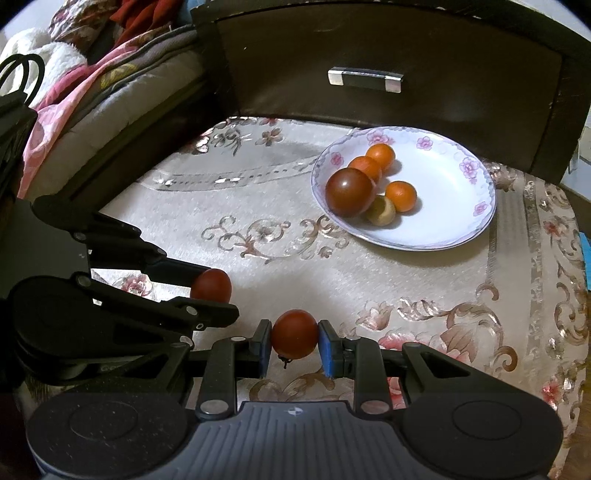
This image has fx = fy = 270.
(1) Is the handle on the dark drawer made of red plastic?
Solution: No, the handle on the dark drawer is silver and looks like metal.
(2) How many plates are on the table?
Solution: There is one plate on the table.
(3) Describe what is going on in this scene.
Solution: A black gripper in the foreground has a small red tomato between its fingertips, above a surface covered with a shiny floral cloth. Beyond it, a white plate with a purple flower pattern holds several small round fruits or tomatoes. A dark piece of furniture with a silver handle stands behind, and folded fabrics are piled at the upper left.
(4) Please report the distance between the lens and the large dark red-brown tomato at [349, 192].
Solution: 199 mm
